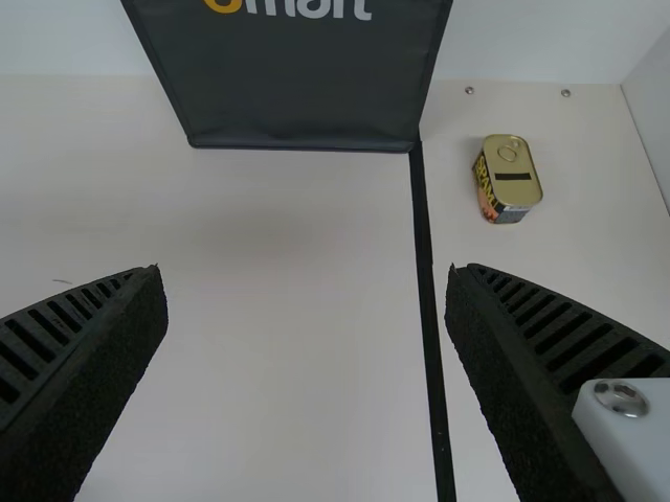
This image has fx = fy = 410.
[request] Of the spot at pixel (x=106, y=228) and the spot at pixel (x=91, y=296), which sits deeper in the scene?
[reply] the spot at pixel (x=106, y=228)
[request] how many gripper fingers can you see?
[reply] there are two gripper fingers in view.
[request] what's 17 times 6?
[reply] 102
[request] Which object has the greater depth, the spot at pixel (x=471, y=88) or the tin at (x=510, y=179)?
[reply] the spot at pixel (x=471, y=88)
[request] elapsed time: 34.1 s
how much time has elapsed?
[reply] 34.1 seconds
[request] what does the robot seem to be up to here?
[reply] it seems to be getting ready to pick up an item from the white surface.
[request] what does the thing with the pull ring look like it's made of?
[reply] metal, with a printed label
